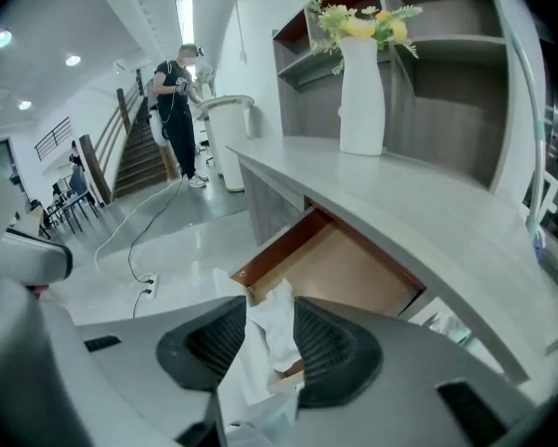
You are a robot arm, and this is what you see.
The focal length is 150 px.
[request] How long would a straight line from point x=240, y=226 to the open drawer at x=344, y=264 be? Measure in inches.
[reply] approx 35.6 in
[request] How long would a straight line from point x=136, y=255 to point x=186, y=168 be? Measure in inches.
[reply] approx 43.0 in
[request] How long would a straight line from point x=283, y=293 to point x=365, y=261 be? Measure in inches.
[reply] approx 5.2 in
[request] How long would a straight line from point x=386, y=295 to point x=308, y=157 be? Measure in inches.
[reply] approx 9.8 in
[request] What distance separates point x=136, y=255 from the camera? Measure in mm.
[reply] Maybe 815 mm.
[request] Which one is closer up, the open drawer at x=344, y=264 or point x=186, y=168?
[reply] The closer one is the open drawer at x=344, y=264.
